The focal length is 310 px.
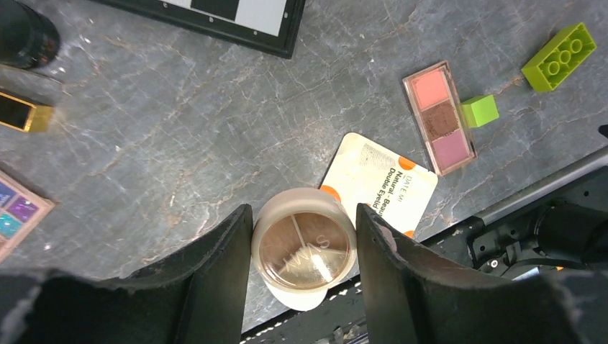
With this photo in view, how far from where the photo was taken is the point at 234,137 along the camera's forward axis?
28.3 centimetres

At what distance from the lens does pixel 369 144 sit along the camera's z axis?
0.989 ft

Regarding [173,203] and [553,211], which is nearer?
[173,203]

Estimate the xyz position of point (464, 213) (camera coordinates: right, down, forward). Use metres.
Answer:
(0.174, 0.045, 0.333)

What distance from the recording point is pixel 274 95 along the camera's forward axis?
0.930ft

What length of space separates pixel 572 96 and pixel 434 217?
0.20 m

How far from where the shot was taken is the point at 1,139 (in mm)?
254

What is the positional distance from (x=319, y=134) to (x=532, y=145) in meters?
0.24

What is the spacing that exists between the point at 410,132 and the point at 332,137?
3.16 inches

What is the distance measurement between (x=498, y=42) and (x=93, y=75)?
1.249ft

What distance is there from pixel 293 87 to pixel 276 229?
18.5 centimetres

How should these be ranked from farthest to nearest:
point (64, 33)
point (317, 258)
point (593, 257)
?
point (593, 257)
point (64, 33)
point (317, 258)

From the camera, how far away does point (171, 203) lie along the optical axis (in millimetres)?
283

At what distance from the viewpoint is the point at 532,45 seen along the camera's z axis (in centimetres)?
31.8

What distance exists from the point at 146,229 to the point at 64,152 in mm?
93

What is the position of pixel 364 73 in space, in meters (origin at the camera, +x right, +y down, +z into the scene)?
(0.057, -0.093, 0.294)

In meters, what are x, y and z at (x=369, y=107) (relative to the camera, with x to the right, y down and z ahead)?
(0.063, -0.062, 0.299)

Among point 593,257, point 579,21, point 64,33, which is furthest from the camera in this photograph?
point 579,21

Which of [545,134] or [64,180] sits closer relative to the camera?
[64,180]

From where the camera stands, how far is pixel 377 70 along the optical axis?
29.5 centimetres

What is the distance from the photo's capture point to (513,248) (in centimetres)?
33.7

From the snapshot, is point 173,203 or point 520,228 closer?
point 173,203

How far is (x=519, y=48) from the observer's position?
0.32m
